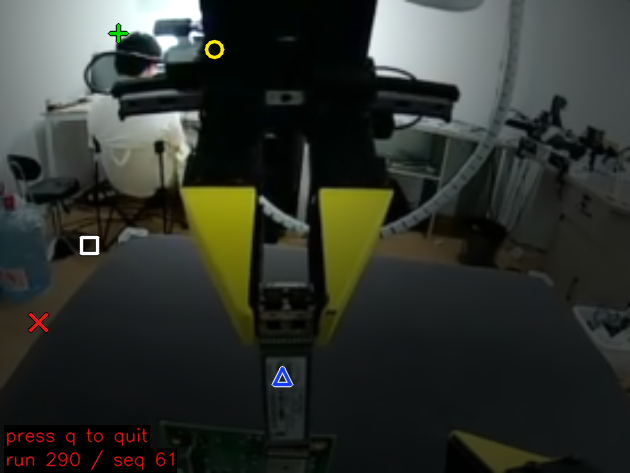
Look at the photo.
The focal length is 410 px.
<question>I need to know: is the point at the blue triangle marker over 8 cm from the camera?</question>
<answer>yes</answer>
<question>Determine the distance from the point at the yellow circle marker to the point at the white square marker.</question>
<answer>around 231.9 cm</answer>
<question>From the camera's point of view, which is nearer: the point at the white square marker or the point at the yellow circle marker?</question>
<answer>the point at the yellow circle marker</answer>
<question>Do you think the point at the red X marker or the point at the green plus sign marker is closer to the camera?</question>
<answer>the point at the red X marker</answer>
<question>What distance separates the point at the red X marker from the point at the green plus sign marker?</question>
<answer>around 228.4 cm</answer>
